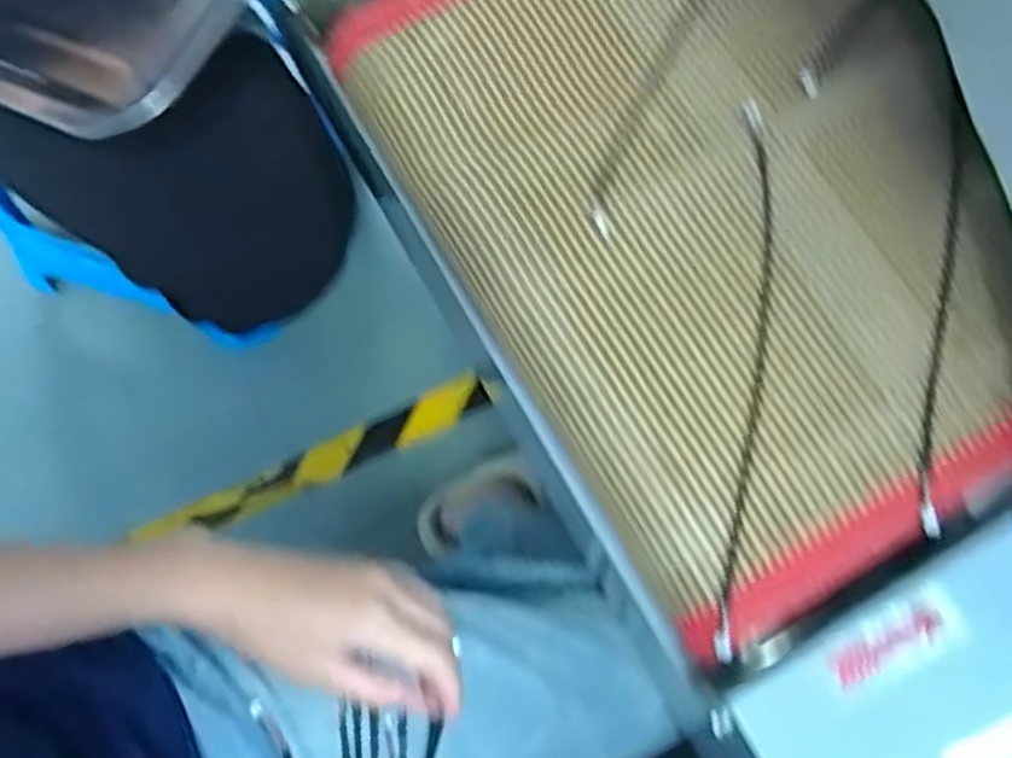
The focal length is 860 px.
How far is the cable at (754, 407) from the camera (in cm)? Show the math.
Edges: (761, 111), (733, 661)
Real span ≈ 27.9 cm
Span in the image = √((761 - 733)² + (661 - 111)²) = 551 px
Depth = focal length × real span / span in the image = 860 × 27.9 / 551 = 43.5 cm
